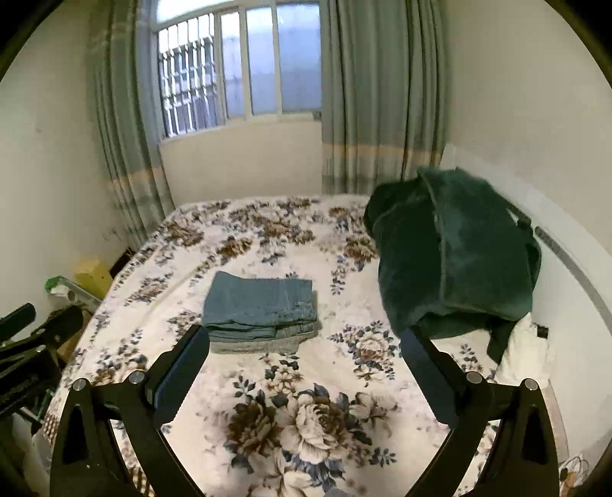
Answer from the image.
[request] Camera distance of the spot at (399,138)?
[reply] 1.359 m.
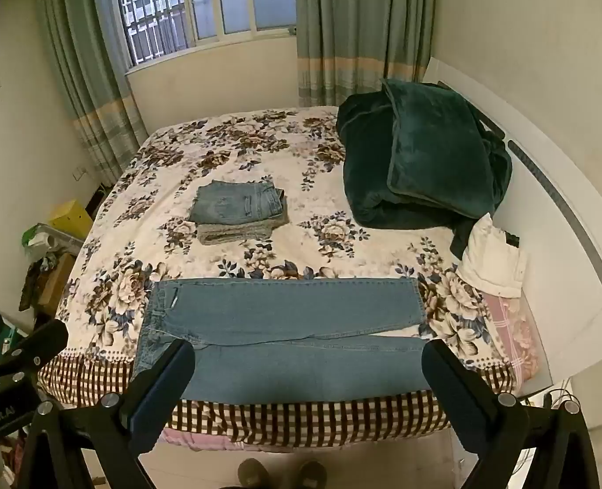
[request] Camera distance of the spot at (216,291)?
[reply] 0.817 m.
